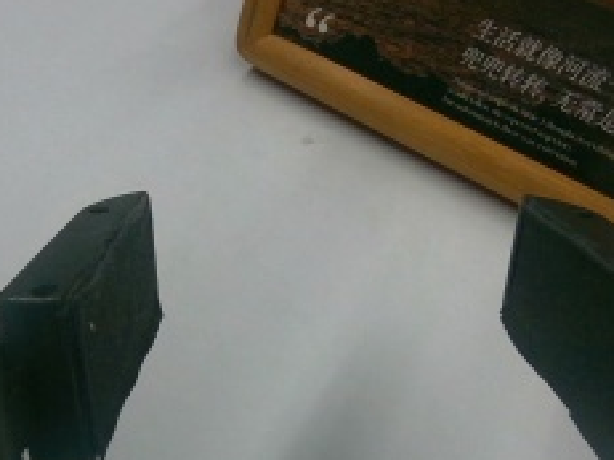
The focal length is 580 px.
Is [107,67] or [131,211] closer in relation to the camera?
[131,211]

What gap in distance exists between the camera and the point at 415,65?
0.203m

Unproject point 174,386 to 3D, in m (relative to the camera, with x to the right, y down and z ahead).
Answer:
(-0.037, 0.043, 0.156)

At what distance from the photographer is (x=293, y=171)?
209 millimetres

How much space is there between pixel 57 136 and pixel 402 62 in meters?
0.128

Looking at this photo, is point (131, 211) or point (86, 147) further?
point (86, 147)

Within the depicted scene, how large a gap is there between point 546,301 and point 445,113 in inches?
4.79

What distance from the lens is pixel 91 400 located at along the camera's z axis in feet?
0.255

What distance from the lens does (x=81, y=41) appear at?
9.72 inches

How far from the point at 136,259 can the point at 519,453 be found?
11.5 cm

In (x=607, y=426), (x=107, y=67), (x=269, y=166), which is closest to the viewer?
(x=607, y=426)

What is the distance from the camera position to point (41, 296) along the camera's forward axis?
73 mm

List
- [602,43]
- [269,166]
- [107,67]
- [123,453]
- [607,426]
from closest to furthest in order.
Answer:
1. [607,426]
2. [123,453]
3. [602,43]
4. [269,166]
5. [107,67]

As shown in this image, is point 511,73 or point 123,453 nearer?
point 123,453

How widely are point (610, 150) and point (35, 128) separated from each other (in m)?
0.198

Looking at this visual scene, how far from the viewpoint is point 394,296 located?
0.179 m

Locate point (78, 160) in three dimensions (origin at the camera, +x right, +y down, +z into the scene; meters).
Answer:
(-0.082, -0.025, 0.205)

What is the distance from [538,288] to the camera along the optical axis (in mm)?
95

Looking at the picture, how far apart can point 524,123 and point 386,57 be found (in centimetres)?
5.2

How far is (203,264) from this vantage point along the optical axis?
7.16 inches

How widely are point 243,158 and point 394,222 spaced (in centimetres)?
5.9

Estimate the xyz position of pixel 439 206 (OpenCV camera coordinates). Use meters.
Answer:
(0.046, -0.008, 0.203)

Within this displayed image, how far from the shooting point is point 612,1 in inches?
6.74
